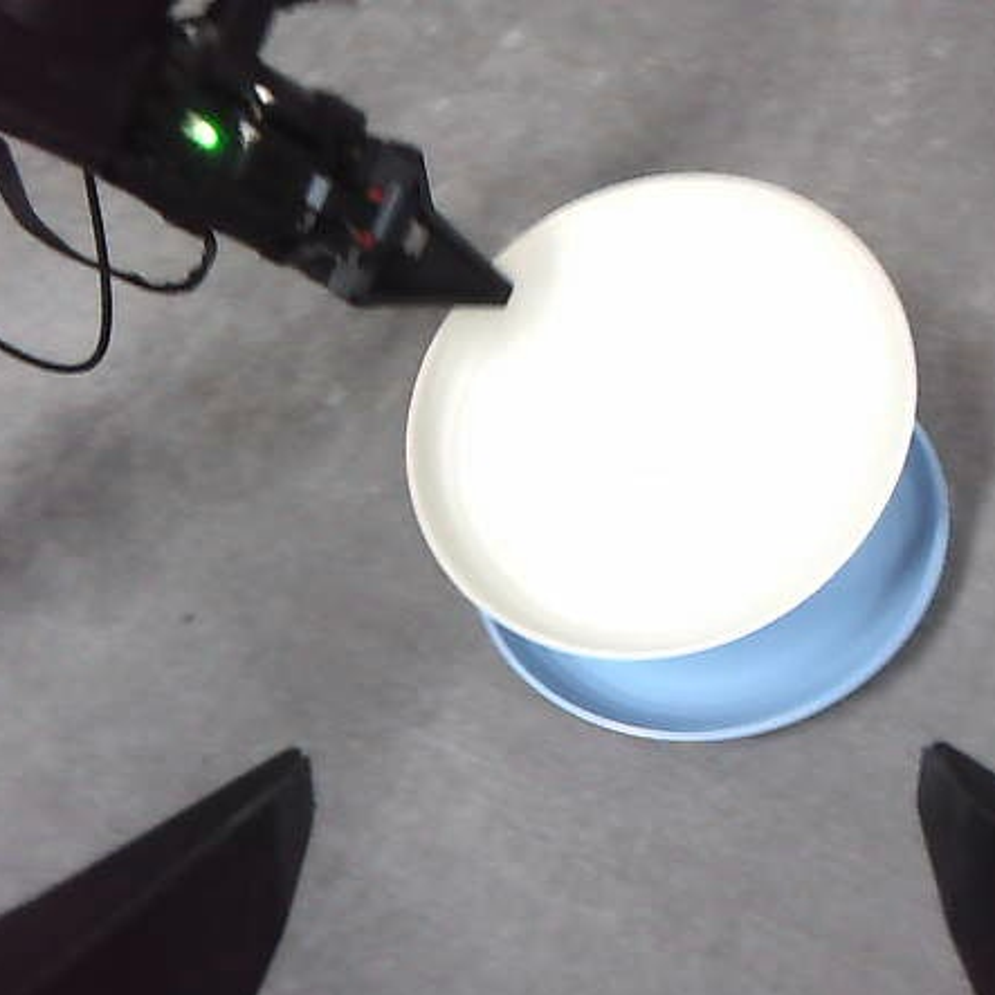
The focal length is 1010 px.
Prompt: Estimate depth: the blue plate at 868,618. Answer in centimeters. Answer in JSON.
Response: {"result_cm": 40}

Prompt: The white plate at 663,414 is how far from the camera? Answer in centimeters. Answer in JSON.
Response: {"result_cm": 40}

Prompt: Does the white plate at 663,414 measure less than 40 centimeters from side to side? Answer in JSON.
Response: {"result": true}

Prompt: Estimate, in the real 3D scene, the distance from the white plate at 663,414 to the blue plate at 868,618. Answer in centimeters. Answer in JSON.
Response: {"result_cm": 12}

